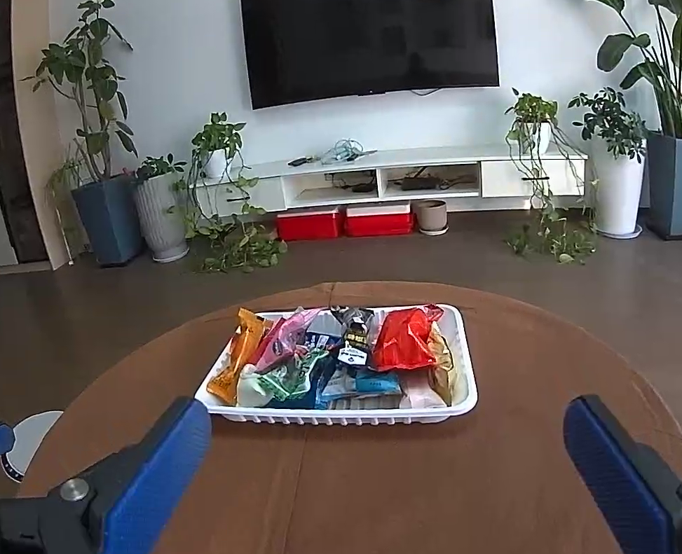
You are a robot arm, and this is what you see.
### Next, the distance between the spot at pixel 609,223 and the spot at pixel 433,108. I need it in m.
roughly 1.09 m

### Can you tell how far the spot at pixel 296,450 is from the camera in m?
Around 0.37 m.

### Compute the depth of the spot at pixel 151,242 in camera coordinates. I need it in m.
I'd say 2.30 m.

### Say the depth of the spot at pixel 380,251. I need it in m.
Around 2.06 m.

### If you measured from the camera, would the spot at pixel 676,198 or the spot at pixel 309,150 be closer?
The spot at pixel 676,198, I think.

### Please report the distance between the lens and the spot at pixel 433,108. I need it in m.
Maybe 2.09 m.

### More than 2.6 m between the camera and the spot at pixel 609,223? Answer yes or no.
No

